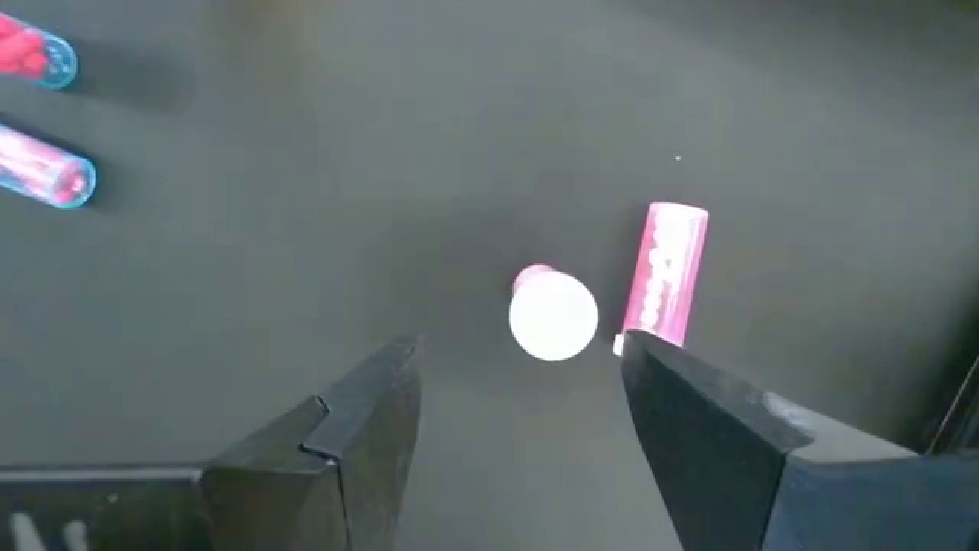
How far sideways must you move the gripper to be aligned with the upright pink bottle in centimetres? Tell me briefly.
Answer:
0.9 cm to the right, approximately.
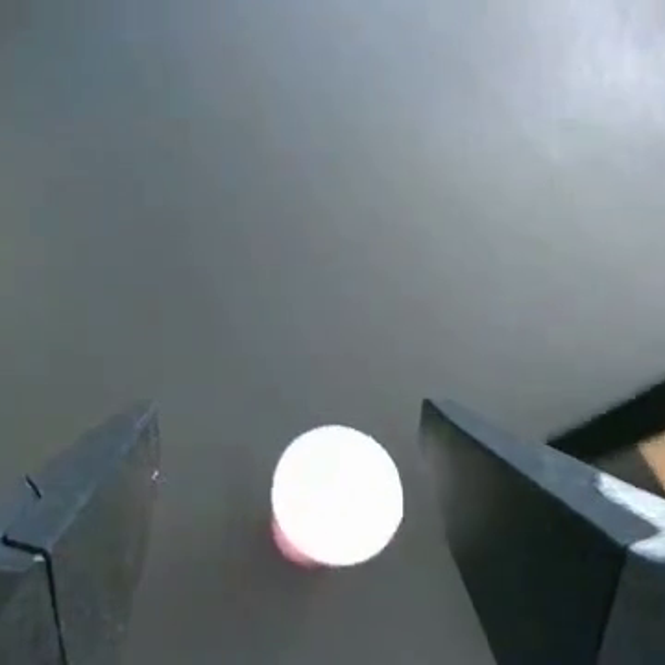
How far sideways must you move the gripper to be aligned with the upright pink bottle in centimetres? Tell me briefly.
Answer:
0.8 cm to the right, approximately.
